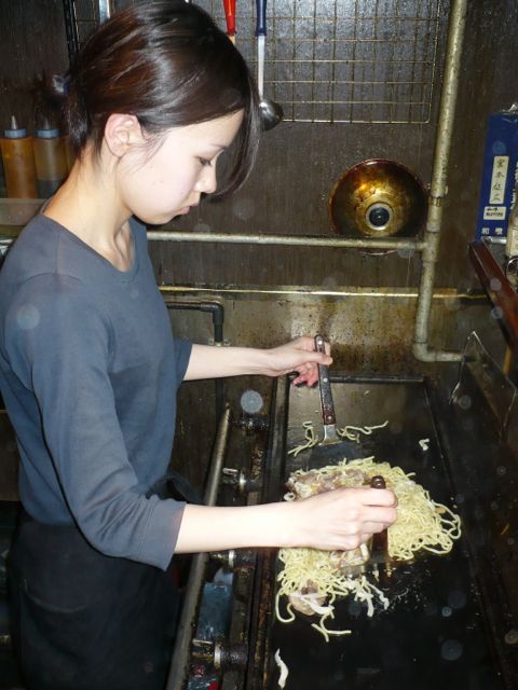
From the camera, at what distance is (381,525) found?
152 centimetres

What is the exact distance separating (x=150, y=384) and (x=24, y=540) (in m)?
0.68

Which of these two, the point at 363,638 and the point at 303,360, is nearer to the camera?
the point at 363,638

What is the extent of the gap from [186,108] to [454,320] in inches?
111

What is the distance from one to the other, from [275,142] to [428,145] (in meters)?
0.91

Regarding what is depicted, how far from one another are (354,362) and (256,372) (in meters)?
1.51

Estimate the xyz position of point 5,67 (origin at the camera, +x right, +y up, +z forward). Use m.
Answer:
(-1.49, 1.64, 3.45)

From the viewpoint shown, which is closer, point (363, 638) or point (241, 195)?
point (363, 638)

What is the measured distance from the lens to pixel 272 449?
2.70 meters

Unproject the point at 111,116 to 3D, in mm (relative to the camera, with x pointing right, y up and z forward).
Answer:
(-348, 538, 1383)

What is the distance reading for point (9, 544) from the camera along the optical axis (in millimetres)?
3363

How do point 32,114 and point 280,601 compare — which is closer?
point 280,601

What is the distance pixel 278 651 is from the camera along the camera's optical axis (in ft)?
6.13

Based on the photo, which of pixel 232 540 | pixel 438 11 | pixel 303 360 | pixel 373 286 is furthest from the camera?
pixel 373 286

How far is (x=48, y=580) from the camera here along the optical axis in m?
1.77

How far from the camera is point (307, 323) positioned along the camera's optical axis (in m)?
3.83

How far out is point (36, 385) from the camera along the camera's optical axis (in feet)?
4.23

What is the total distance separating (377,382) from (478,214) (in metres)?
1.28

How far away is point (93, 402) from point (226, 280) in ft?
8.82

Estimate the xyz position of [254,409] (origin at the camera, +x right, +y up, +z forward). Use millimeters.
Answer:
(-35, -460, 4195)

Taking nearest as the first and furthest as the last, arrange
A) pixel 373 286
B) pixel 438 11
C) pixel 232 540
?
pixel 232 540 < pixel 438 11 < pixel 373 286

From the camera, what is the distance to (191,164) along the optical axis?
4.82 ft

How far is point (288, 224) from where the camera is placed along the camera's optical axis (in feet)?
12.2
